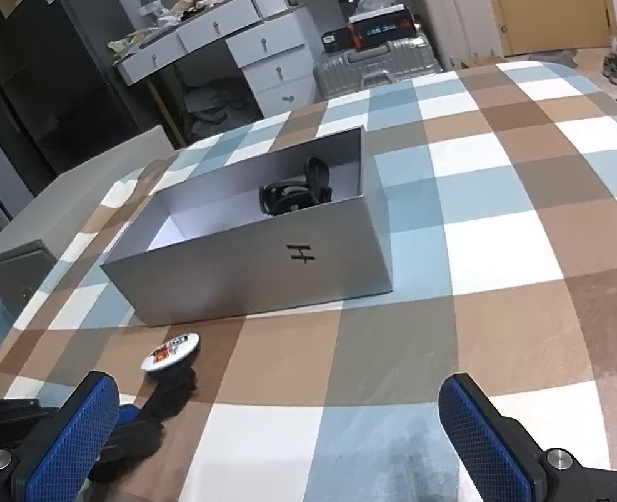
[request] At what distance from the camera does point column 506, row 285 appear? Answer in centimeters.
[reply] 18.7 cm
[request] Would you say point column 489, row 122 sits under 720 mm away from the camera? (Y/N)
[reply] Y
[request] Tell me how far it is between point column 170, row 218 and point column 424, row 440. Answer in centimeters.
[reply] 26.7 cm
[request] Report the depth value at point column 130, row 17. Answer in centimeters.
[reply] 187.8 cm
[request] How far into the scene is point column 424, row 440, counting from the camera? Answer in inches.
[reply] 5.6 in
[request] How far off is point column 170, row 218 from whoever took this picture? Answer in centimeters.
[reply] 31.8 cm
